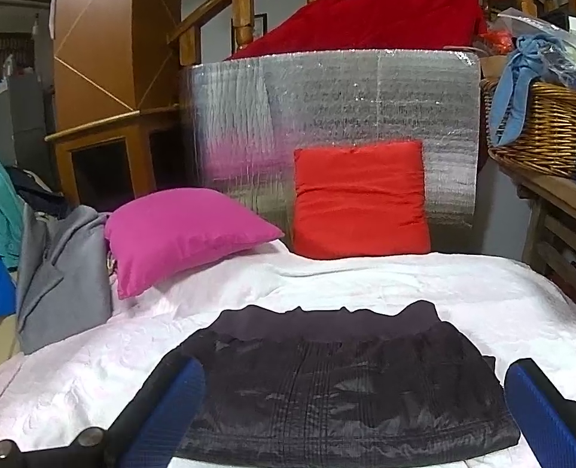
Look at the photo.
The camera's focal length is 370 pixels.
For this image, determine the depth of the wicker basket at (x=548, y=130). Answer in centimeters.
64.5 cm.
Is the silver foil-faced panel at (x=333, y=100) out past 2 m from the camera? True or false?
False.
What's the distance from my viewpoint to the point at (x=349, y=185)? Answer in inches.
42.9 in.
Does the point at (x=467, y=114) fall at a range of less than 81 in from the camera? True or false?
True.
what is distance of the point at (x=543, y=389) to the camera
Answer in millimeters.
77 mm.
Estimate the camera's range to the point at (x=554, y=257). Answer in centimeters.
100.3 cm.
